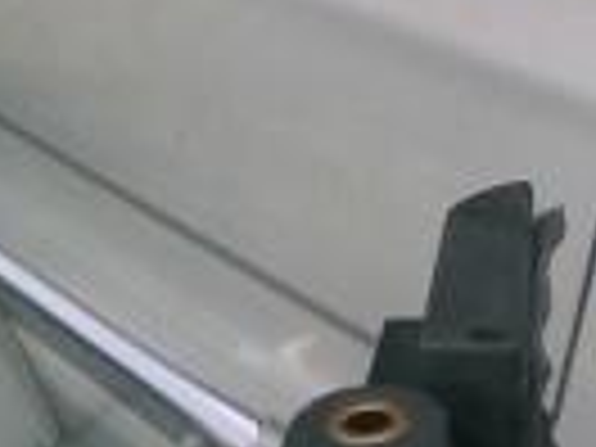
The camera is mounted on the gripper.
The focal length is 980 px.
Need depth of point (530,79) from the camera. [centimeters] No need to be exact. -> I'd estimate 9cm.
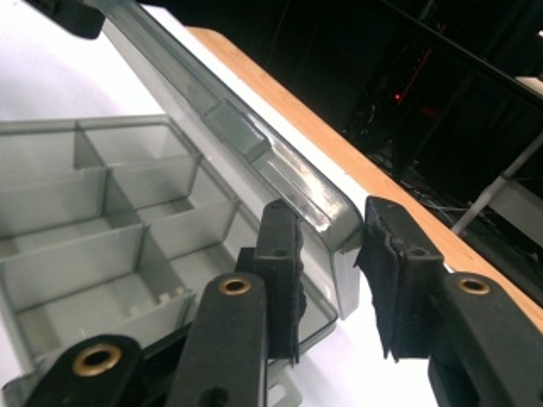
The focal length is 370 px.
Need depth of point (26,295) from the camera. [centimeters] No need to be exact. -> I'd estimate 18cm.
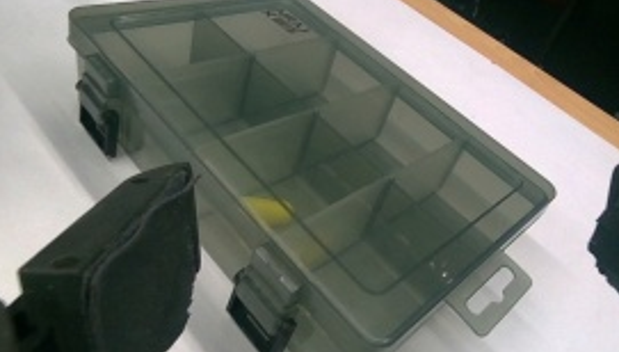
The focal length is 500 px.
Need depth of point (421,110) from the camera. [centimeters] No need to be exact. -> I'd estimate 26cm.
